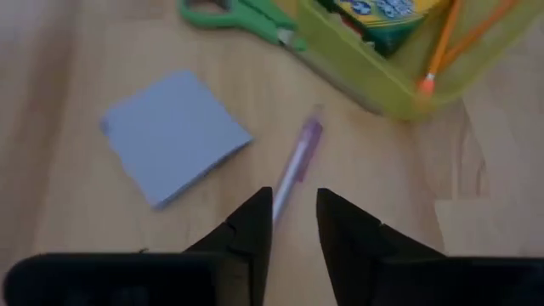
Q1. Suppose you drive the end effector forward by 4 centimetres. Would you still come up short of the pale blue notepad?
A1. Yes

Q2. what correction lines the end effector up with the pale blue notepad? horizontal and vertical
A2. 7.8 centimetres left; 1.1 centimetres up

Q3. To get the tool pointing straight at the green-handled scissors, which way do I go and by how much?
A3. 2.7 centimetres left; 8.6 centimetres up

